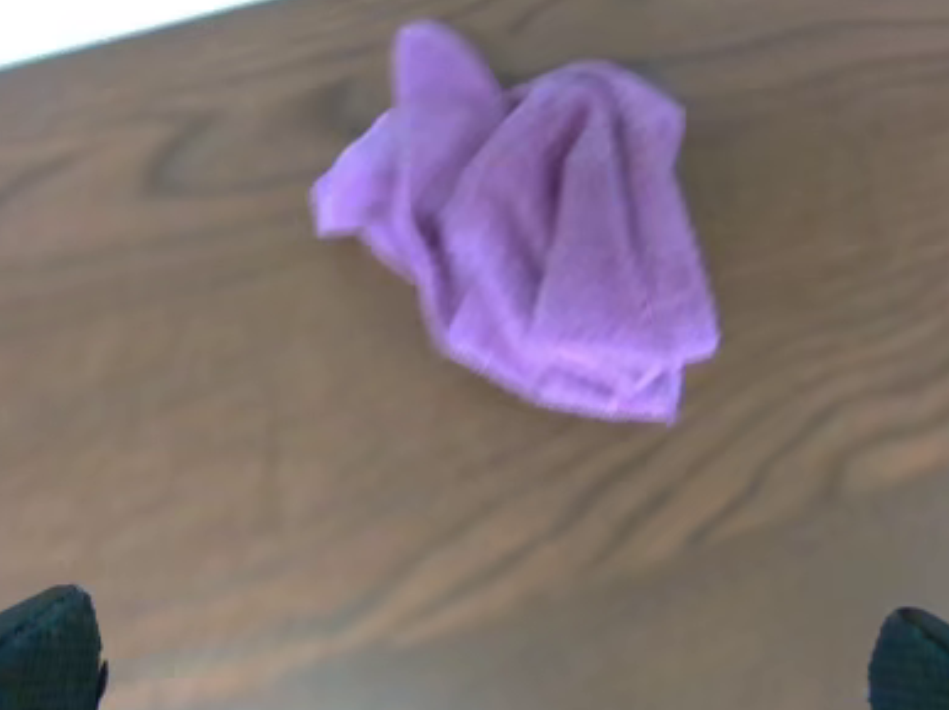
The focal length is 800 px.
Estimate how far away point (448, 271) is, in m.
0.364
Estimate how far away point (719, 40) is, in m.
0.435
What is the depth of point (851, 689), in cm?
35.2
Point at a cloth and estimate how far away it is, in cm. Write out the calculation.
Location: (502, 190)
Edges: (373, 125), (714, 310)
Apparent span = √((714 − 373)² + (310 − 125)²) = 388 px
True span ≈ 17.6 cm
Distance from the camera = focal length × true span ÷ apparent span = 800 × 17.6 ÷ 388 = 36.3 cm
